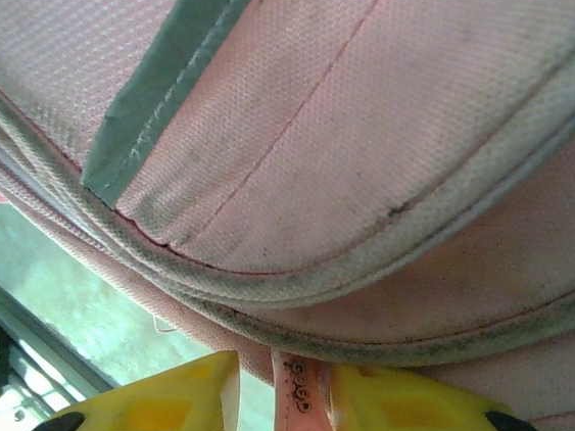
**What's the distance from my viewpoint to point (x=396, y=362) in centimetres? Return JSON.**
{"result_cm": 7.5}

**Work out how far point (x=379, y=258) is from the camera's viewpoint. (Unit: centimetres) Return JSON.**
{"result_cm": 6.6}

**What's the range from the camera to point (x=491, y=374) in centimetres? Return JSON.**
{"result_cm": 7.1}

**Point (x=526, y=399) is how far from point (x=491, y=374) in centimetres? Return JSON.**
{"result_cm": 0.7}

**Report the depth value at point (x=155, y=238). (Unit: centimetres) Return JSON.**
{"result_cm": 7.9}

